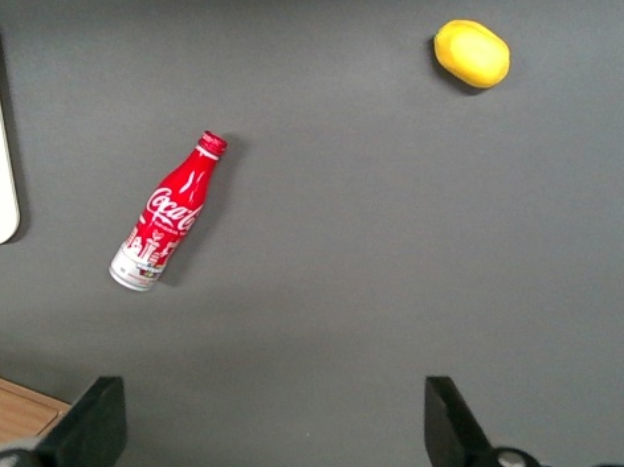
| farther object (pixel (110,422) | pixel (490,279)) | pixel (490,279) |
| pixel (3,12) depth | 0.54 m |
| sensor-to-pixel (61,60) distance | 0.55 m |
